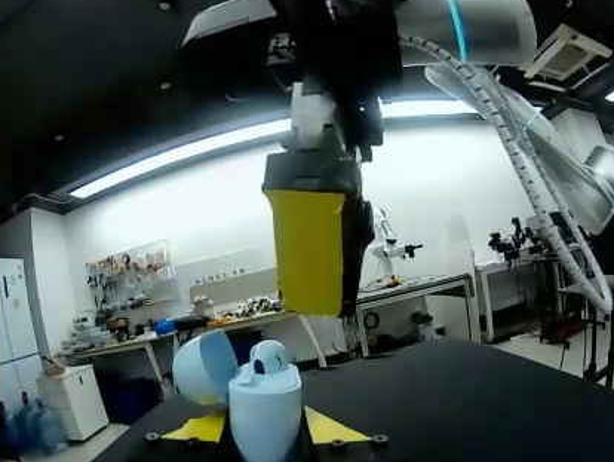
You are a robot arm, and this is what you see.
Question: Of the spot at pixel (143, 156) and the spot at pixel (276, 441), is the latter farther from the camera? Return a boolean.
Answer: false

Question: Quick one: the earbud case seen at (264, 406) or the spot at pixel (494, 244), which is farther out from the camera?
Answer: the spot at pixel (494, 244)

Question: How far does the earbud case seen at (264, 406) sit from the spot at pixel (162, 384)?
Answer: roughly 2.89 m

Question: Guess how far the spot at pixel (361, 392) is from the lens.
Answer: roughly 0.45 m

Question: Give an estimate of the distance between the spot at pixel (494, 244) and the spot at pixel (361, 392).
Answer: roughly 2.86 m

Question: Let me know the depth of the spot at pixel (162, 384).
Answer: roughly 2.34 m

